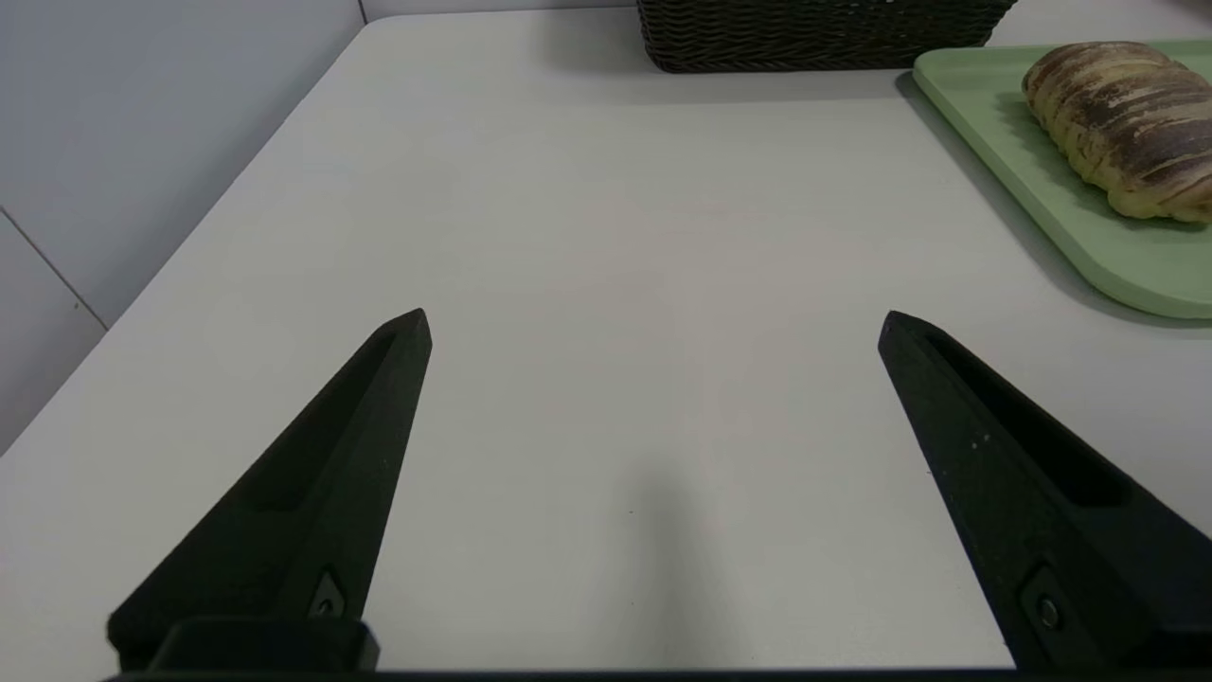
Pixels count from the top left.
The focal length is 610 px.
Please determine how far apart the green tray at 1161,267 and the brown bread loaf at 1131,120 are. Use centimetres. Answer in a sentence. The distance is about 7.7 centimetres.
